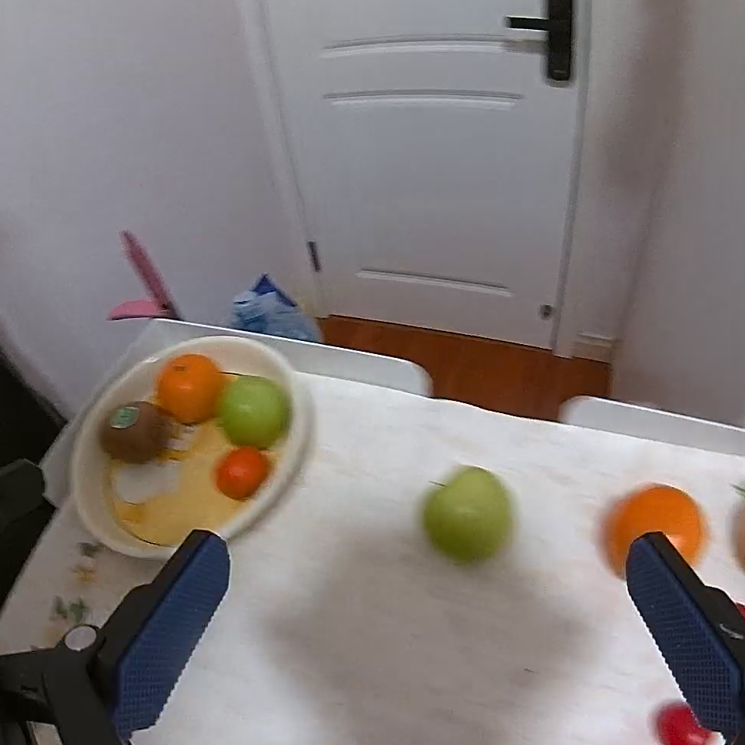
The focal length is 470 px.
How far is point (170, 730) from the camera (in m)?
0.204
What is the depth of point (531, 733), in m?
0.204
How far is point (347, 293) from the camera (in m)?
1.488
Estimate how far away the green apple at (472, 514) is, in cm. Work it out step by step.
Actual span ≈ 5.2 cm
Opposite edges: (432, 543), (507, 490)
Apparent span = √((507 − 432)² + (543 − 490)²) = 92 px
Distance = focal length × actual span / apparent span = 470 × 5.2 / 92 = 26.6 cm
